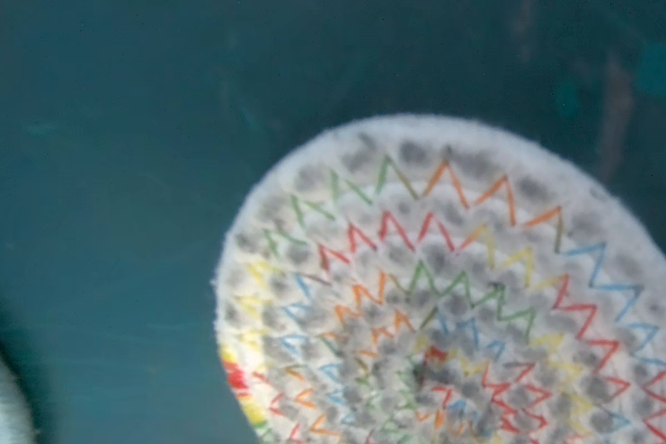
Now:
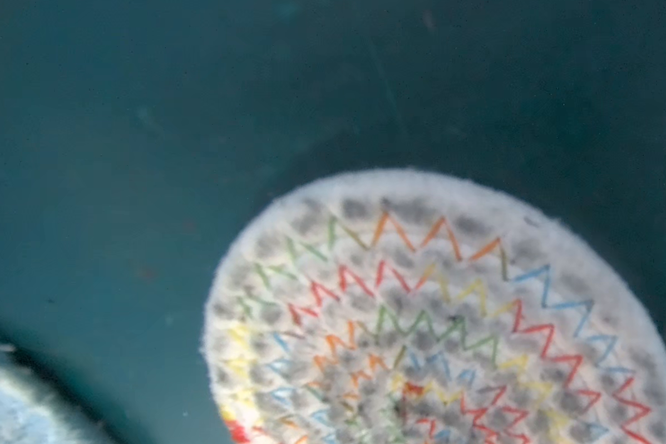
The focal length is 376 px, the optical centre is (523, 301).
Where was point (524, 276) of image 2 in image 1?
moved
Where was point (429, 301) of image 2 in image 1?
moved
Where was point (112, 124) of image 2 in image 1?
out of view
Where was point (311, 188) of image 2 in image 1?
moved
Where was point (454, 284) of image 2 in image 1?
moved
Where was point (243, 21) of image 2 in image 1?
out of view
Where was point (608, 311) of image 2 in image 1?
moved
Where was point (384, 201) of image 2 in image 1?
moved
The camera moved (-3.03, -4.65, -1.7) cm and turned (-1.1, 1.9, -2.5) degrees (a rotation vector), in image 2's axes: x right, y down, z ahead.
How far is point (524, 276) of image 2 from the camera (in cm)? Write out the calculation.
Match in image 1: it moved, so can't triangulate
Estimated depth ~ 6.3 cm
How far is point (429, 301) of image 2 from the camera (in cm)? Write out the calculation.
Match in image 1: it moved, so can't triangulate
Estimated depth ~ 6.8 cm
